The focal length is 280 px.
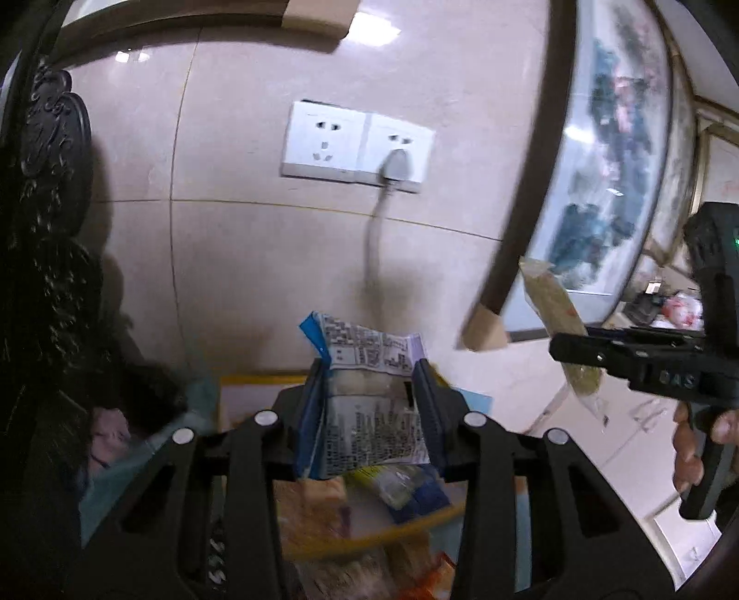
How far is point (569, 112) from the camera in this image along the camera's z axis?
11.16 inches

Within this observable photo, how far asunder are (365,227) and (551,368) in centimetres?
80.3

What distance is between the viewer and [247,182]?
0.27m

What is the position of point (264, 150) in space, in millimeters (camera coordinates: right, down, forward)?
(-111, -153, 262)

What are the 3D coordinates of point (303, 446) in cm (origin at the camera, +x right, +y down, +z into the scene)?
(-1.8, 4.3, 7.0)

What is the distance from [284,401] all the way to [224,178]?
0.893ft

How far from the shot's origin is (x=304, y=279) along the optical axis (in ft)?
1.17

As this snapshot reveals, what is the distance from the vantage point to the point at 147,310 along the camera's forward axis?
0.30 meters

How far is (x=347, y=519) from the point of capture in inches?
10.97

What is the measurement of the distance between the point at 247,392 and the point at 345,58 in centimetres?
42.3

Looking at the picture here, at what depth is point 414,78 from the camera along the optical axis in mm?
260

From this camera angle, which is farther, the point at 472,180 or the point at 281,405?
the point at 472,180

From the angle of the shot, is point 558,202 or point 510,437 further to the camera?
point 558,202

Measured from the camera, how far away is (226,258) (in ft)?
1.01

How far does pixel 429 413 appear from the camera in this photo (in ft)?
0.27

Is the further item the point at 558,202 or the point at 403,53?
the point at 558,202

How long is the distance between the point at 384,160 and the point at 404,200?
0.197 feet

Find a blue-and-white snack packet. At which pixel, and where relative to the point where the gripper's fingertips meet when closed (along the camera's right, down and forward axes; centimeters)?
(365, 392), offset (-0.1, 0.3, -2.5)
